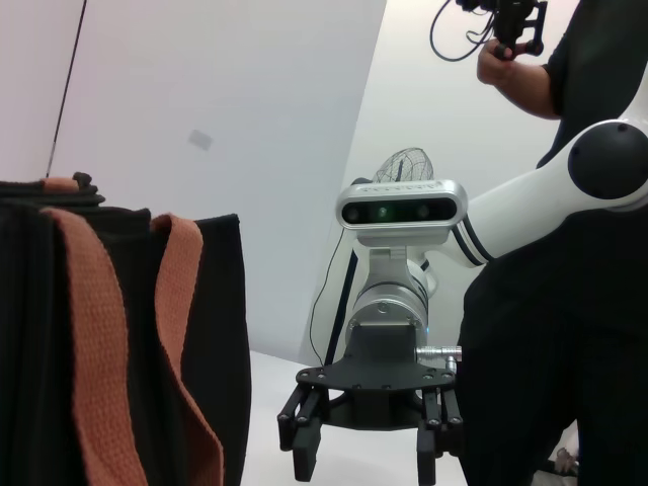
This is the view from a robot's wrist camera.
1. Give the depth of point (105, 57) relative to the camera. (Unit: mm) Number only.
863
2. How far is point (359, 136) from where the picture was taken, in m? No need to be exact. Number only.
2.49
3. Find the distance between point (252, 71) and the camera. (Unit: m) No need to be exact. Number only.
0.86
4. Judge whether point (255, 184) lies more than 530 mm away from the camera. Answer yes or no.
yes
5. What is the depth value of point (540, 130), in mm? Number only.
2456
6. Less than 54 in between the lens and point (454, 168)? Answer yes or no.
no
